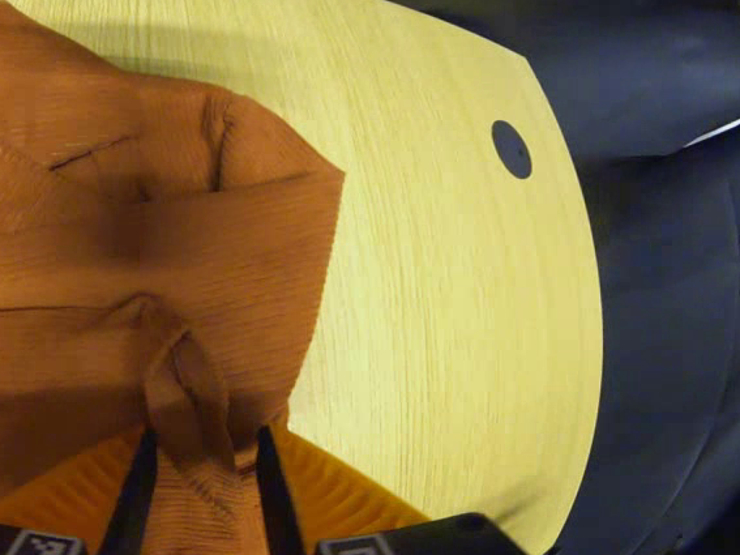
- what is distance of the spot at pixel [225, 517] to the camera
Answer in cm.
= 13.6
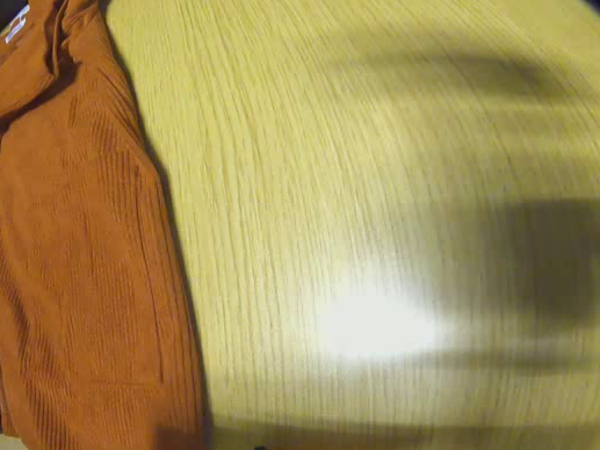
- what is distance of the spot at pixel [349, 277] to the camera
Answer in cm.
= 14.1
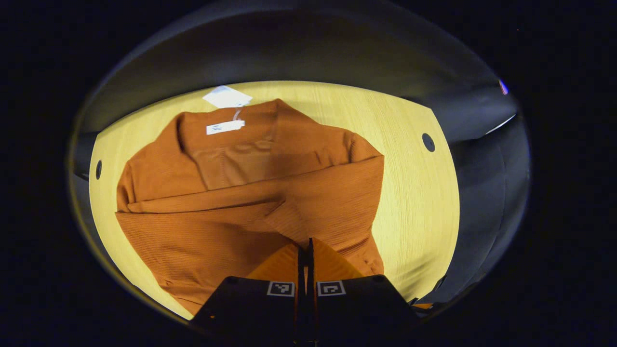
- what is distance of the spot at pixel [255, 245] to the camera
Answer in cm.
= 15.6
